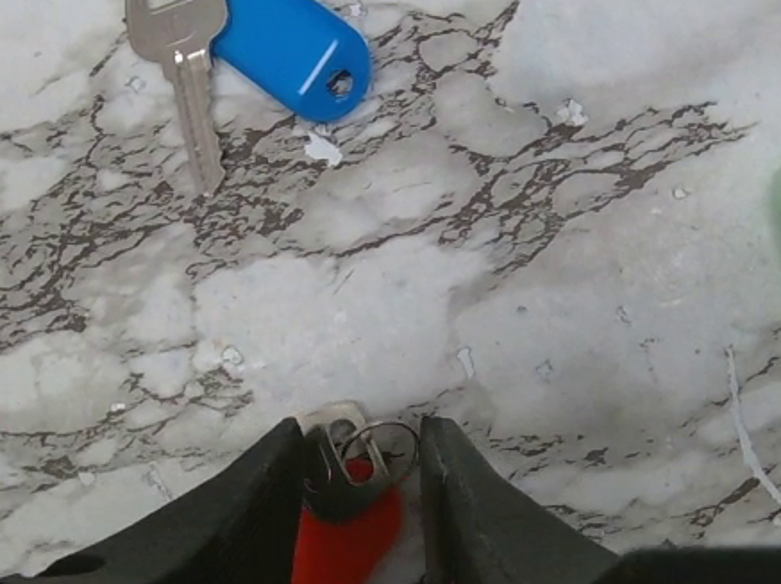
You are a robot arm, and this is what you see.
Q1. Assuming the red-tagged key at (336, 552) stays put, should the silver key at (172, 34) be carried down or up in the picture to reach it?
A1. down

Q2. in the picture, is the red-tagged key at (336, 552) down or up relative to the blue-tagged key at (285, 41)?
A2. down

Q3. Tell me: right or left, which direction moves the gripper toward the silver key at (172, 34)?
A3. left

